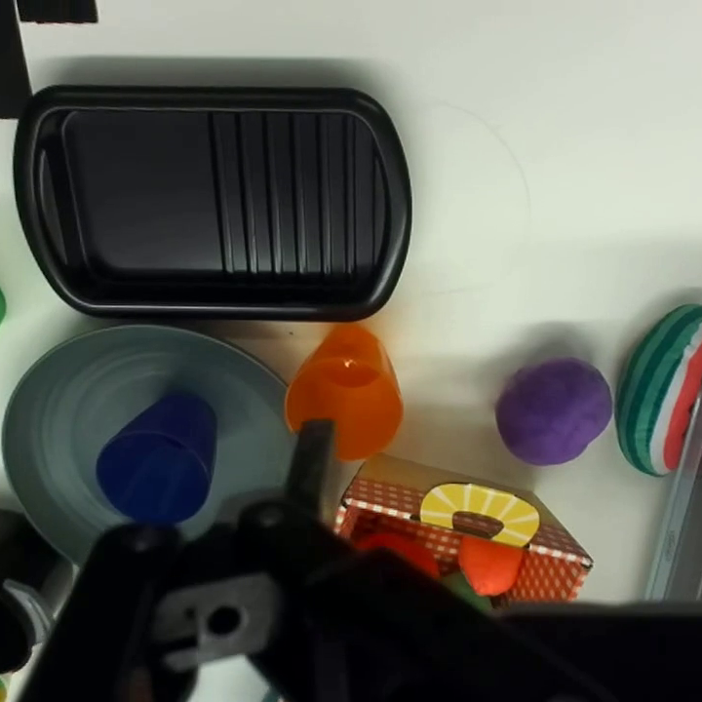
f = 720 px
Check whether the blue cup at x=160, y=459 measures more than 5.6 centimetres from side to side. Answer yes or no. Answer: yes
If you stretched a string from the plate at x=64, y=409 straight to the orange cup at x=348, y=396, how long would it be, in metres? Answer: Approximately 0.225 metres.
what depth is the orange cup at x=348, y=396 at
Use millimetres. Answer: I'd estimate 526 millimetres.
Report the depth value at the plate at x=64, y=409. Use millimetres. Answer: Depth: 557 millimetres.
